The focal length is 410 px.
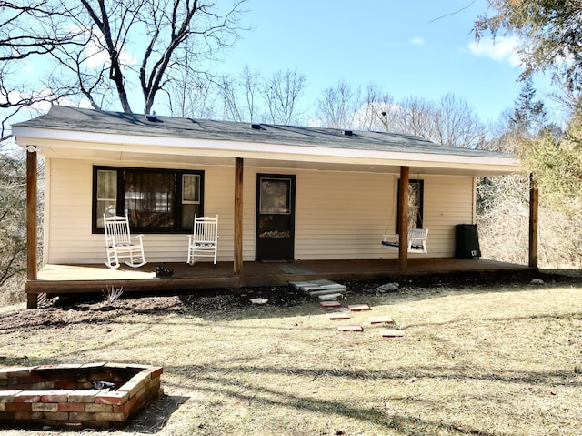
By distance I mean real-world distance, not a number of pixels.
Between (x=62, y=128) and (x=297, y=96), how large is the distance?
68.5ft

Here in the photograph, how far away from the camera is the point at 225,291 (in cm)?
657

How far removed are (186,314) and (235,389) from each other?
8.19ft

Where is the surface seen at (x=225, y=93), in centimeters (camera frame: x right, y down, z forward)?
(-382, -722, 2367)

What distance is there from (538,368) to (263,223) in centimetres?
590

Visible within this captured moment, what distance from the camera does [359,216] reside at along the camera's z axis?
30.6 ft

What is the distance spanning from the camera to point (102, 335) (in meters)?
4.56

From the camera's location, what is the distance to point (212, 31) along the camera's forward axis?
2002 centimetres

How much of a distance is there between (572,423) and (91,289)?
18.9 ft

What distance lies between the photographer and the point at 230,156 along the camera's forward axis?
6.20 m

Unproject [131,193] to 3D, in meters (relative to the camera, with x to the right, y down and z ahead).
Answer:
(-3.06, -0.47, 7.84)

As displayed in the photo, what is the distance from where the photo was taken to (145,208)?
7.95 metres

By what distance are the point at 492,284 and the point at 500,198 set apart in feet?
28.8

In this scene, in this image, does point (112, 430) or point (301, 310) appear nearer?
point (112, 430)

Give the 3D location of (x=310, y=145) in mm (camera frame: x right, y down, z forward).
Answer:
(312, -1160, 6512)

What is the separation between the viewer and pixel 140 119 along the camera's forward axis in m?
7.92

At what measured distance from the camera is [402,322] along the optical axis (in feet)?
16.5

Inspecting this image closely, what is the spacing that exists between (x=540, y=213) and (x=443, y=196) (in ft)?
13.9

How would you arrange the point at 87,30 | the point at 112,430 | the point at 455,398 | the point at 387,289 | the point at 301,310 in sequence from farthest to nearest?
the point at 87,30 → the point at 387,289 → the point at 301,310 → the point at 455,398 → the point at 112,430

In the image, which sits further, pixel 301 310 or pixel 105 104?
pixel 105 104

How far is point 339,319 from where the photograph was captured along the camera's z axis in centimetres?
521

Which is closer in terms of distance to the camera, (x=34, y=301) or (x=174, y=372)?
(x=174, y=372)

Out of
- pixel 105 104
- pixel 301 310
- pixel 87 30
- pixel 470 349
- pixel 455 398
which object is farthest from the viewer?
pixel 105 104
